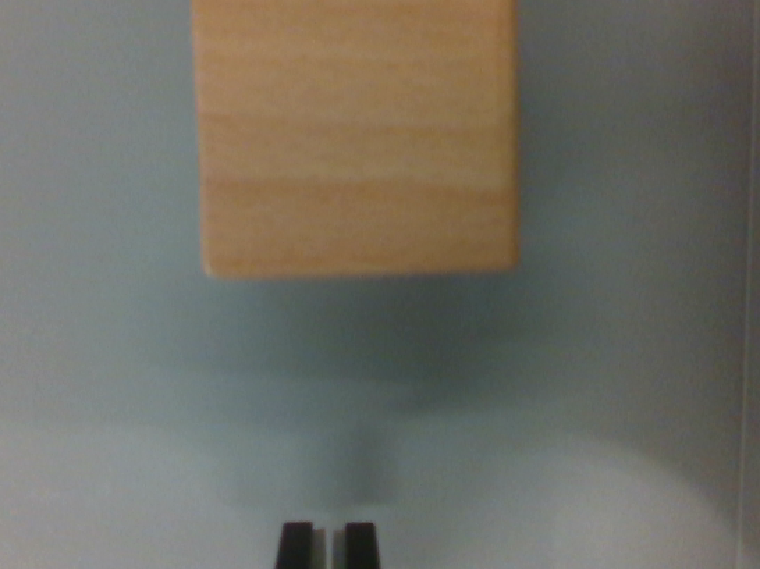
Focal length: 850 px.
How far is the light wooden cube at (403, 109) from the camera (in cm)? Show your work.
Real size ~ 4.3 cm
Endpoints: (197, 115), (516, 106)
Apparent size = sqrt((516 - 197)**2 + (115 - 106)**2) = 319 px
Depth = focal length * real size / apparent size = 850 * 4.3 / 319 = 11.5 cm
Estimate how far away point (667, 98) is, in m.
0.16
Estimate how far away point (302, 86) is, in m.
0.12
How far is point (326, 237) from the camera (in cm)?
11.6
